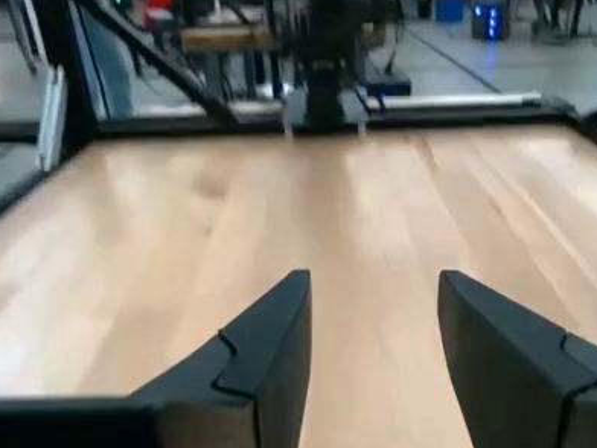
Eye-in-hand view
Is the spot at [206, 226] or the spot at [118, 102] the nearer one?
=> spot at [206, 226]
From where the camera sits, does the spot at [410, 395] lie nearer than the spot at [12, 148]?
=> Yes
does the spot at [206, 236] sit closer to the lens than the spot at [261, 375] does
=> No
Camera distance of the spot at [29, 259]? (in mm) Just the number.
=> 461
